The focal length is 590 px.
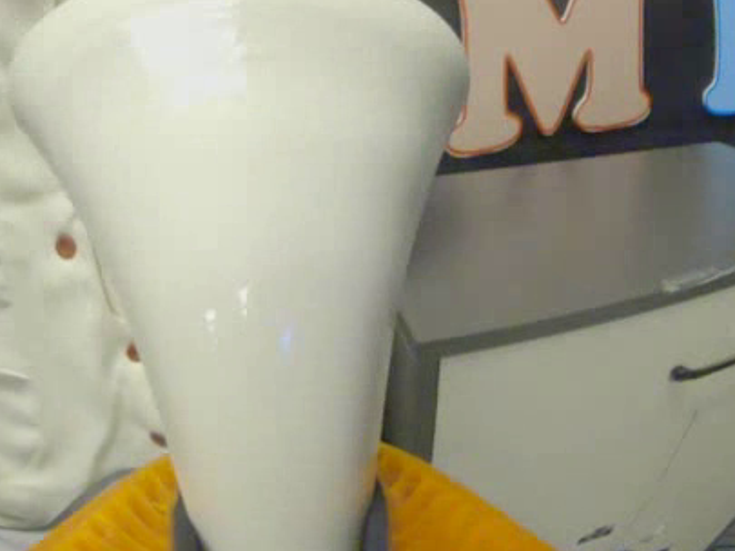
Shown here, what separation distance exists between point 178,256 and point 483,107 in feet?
2.26

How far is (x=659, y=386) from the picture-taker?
0.42 meters

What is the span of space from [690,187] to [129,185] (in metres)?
0.58

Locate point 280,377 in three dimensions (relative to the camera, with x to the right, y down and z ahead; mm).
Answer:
(-14, 20, 100)

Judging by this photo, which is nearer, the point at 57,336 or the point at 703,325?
the point at 57,336

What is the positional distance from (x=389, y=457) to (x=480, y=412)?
0.834 feet

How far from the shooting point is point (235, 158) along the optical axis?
0.09 m

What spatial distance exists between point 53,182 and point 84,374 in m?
0.14

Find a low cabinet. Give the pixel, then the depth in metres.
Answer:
[657,321], 0.379 metres

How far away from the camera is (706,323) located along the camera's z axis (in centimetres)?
39.5

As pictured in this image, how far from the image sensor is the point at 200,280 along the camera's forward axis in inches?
3.80

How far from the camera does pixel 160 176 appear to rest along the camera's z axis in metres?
0.09

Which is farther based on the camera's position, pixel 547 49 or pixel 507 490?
pixel 547 49

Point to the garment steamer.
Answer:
[247,251]

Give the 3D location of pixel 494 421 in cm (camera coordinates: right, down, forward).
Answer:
(8.7, 11.4, 38.5)

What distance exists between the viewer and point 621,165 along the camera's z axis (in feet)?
2.03

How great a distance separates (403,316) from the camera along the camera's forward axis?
1.204 ft

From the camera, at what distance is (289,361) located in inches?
3.94

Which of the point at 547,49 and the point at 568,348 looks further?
the point at 547,49
